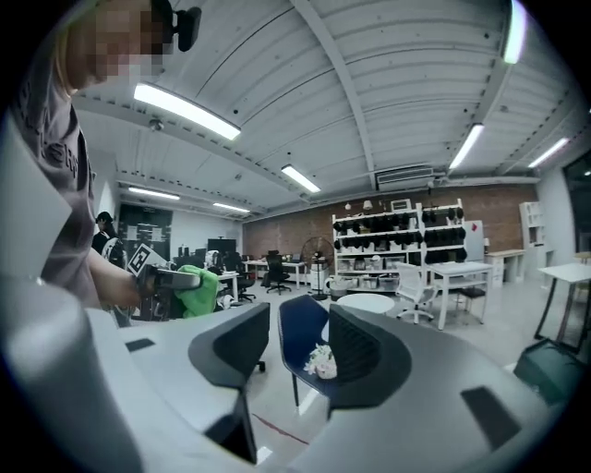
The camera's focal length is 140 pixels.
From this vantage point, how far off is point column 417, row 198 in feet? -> Approx. 9.4 feet.
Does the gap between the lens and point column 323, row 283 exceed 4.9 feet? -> Yes.
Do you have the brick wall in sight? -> Yes.
